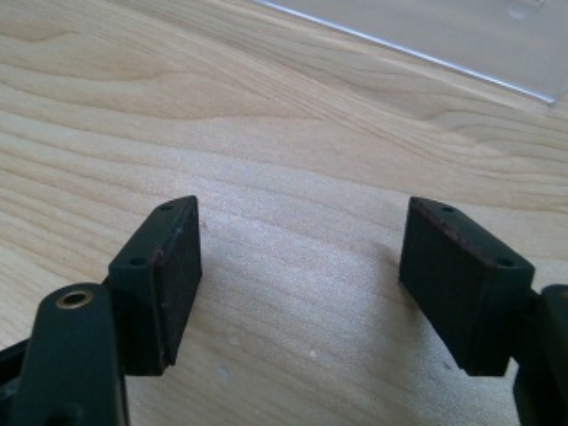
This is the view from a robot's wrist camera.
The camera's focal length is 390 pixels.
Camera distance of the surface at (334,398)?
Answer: Around 0.100 m.
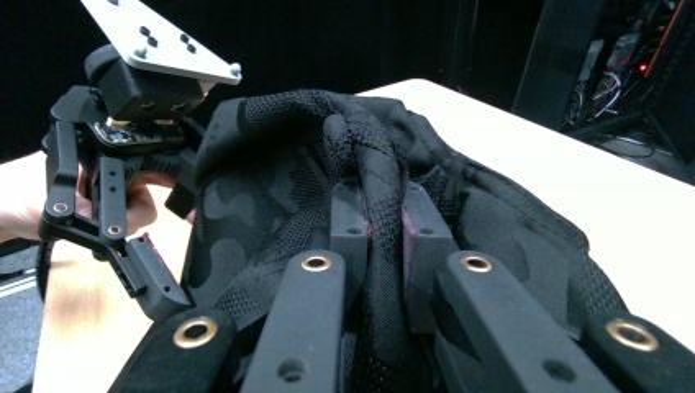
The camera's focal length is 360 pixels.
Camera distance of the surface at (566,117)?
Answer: Around 1.503 m.
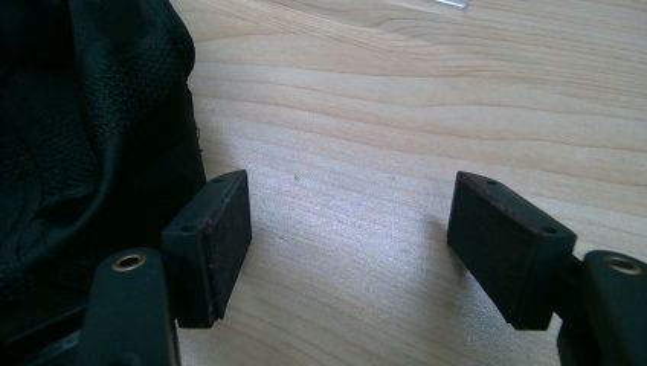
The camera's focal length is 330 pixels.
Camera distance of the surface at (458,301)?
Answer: Around 0.106 m.
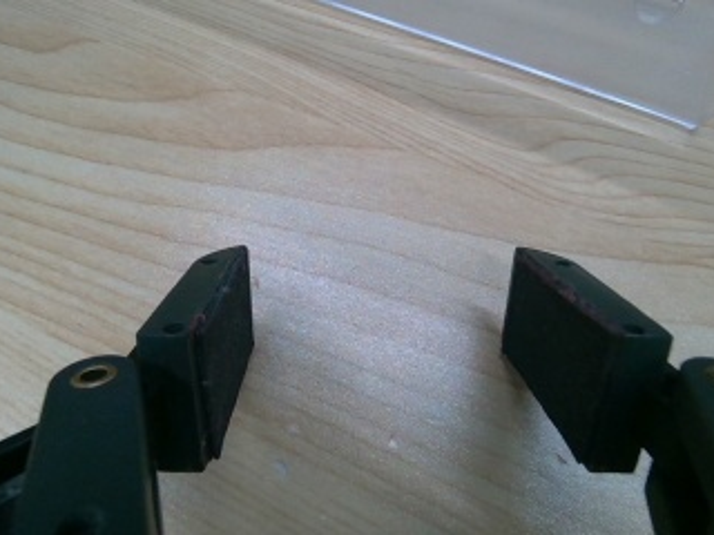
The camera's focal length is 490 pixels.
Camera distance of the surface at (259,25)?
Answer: Around 0.168 m.
